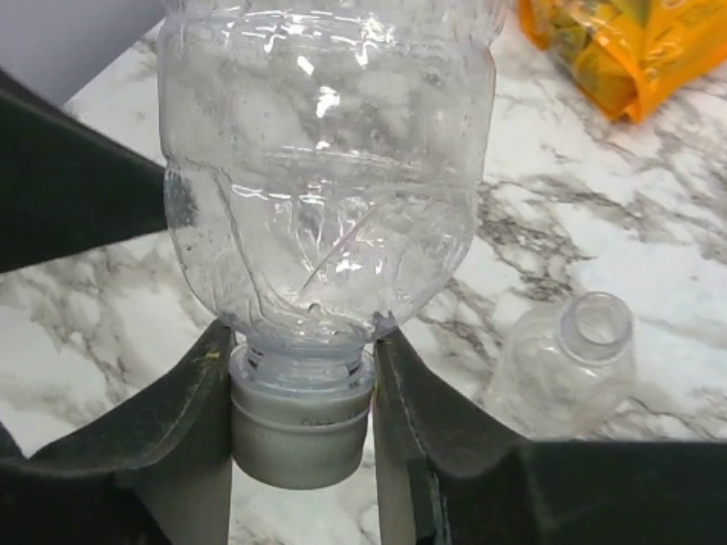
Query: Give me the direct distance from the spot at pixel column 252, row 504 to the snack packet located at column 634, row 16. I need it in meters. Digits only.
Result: 0.489
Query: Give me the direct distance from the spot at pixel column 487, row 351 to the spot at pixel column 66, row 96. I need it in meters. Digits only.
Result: 0.529
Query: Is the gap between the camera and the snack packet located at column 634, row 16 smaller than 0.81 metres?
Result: yes
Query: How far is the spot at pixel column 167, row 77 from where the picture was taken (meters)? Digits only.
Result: 0.096
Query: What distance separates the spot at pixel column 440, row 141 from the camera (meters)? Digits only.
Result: 0.097
